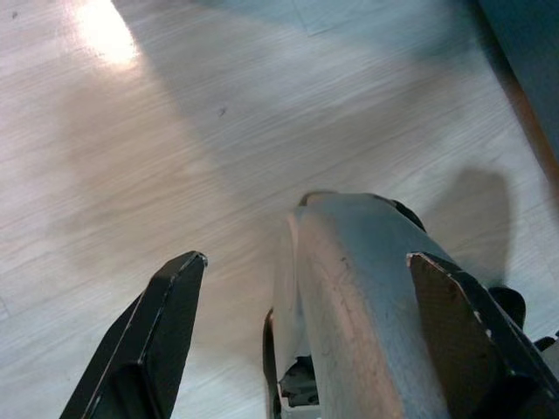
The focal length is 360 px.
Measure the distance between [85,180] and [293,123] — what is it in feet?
0.92

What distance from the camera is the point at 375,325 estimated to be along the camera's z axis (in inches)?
4.15

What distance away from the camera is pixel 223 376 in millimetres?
470

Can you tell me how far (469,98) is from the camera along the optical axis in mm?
534

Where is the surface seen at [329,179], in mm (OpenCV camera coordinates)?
(64, -40, 487)

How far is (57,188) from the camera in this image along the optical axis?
0.45m

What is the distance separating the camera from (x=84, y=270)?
1.497ft

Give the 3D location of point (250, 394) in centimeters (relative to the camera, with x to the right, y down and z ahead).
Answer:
(-4.3, 24.7, 47.3)

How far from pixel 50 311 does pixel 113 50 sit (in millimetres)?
350

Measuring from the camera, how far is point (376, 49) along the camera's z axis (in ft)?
1.71

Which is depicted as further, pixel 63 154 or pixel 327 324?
pixel 63 154

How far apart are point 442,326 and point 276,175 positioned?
400 mm

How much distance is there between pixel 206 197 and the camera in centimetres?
46.8

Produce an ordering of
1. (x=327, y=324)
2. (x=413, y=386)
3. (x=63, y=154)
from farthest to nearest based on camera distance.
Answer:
(x=63, y=154)
(x=327, y=324)
(x=413, y=386)

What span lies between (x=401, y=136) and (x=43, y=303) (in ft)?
1.73

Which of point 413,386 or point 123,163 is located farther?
point 123,163

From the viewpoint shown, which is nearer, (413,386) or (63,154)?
(413,386)

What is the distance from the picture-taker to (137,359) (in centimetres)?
6.7

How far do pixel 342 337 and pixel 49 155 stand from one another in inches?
18.64

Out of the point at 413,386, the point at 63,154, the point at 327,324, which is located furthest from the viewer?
the point at 63,154

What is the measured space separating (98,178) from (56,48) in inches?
7.14

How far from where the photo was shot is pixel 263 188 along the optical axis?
477mm

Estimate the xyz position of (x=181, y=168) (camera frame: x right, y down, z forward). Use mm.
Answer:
(-132, -53, 464)
